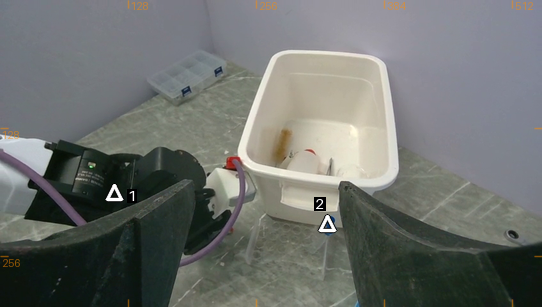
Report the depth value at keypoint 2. 43.2 centimetres
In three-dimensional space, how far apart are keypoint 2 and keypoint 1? 29.8 centimetres
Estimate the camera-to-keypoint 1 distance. 31.1 centimetres
